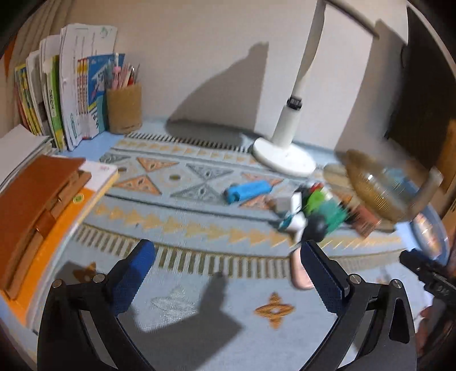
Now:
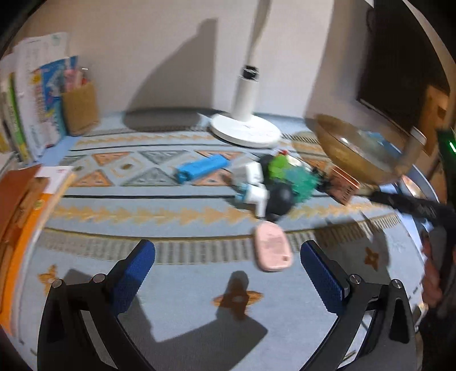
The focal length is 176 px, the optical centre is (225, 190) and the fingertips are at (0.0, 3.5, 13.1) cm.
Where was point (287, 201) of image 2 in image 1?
[321, 231]
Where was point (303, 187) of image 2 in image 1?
[333, 219]
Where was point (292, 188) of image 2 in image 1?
[326, 220]
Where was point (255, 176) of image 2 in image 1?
[296, 206]
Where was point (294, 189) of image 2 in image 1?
[327, 220]
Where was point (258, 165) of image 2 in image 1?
[300, 196]
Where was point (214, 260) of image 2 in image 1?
[258, 276]
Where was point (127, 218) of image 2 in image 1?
[177, 229]
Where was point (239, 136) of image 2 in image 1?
[279, 163]
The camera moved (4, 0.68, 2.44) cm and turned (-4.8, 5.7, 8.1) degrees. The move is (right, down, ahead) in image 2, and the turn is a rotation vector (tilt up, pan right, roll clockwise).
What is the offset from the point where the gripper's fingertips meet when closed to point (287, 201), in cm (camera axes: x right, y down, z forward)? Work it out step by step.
Same point in image 1: (321, 231)
Lens distortion: too large to triangulate
Depth ≈ 19.1 cm
Right of the camera ≈ 7.1 cm
Down from the camera ≈ 1.2 cm
From the fingertips = (right, down, depth) - fingertips = (7.1, 1.2, 19.1) - (0.0, 3.5, 13.1) = (7.1, -2.3, 6.0) cm
Between the fingers? no
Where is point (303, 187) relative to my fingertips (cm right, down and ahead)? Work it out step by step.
Same point in image 1: (333, 219)
Lens distortion: too large to triangulate
Depth ≈ 22.2 cm
Right of the camera ≈ 10.5 cm
Down from the camera ≈ -0.4 cm
From the fingertips = (right, down, depth) - fingertips = (10.5, -0.4, 22.2) - (0.0, 3.5, 13.1) = (10.5, -3.9, 9.1) cm
Between the fingers? no
